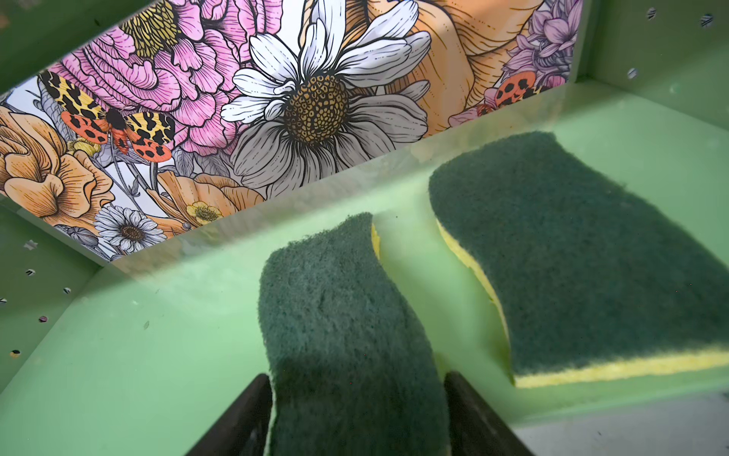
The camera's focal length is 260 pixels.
> distance camera the wavy dark-green sponge seen at 344,335
~10.3 centimeters
> Which is nearer in depth, the spot at 269,283 or the spot at 301,437?
the spot at 301,437
> How much distance separates the camera from the spot at 171,382?
~15.1 centimeters
